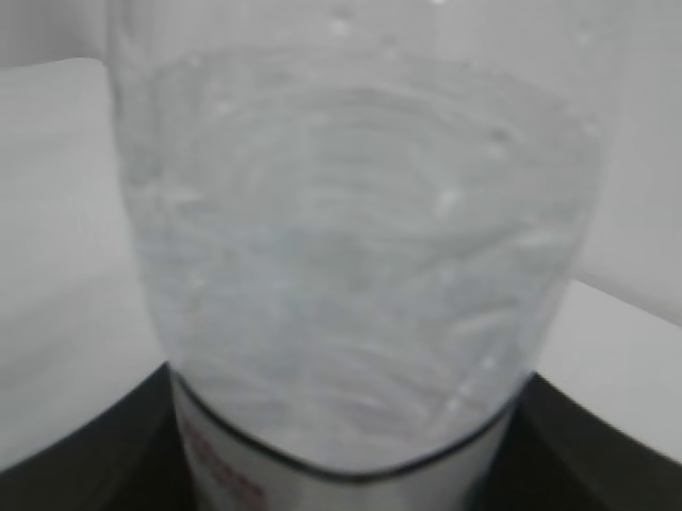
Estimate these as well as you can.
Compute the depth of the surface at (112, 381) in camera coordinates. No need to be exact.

34 centimetres

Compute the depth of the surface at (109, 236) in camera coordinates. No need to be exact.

48 centimetres

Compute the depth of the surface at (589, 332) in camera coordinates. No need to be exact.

41 centimetres

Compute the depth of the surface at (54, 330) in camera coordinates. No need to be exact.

37 centimetres

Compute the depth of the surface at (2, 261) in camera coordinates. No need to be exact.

44 centimetres

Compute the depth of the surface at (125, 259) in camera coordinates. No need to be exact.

45 centimetres

